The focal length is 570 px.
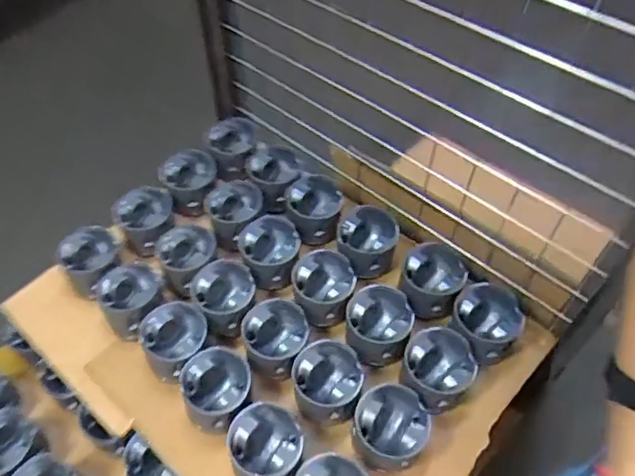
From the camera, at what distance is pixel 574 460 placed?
124.1 cm

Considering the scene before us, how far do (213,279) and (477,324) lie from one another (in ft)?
1.255

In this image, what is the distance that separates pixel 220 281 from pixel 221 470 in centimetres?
25.9

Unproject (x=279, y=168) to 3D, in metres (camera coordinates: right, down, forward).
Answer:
(-0.067, -0.122, 1.000)

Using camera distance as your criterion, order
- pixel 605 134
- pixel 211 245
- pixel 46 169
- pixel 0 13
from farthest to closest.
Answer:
pixel 46 169 → pixel 0 13 → pixel 211 245 → pixel 605 134

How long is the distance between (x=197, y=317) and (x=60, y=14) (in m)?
1.322

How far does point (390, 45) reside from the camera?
2.390 feet

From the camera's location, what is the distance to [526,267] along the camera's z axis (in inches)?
32.31

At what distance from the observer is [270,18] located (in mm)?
848

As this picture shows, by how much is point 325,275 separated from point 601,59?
0.453 meters

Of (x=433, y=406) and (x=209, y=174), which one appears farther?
(x=209, y=174)

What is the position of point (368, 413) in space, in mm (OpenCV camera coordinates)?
(63, 217, 714)

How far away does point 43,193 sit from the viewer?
6.948 feet

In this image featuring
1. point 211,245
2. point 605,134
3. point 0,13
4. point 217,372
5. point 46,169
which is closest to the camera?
point 605,134

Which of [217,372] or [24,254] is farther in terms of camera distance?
[24,254]

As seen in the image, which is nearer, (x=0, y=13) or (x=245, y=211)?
(x=245, y=211)

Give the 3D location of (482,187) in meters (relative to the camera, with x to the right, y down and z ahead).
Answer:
(0.218, -0.068, 0.782)

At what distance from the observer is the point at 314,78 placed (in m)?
0.876

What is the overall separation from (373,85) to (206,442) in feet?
1.734

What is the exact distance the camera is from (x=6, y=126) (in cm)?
192.5

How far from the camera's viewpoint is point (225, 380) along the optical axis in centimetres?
75.9

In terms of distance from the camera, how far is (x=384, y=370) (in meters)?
0.802

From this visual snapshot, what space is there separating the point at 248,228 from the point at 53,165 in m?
1.497
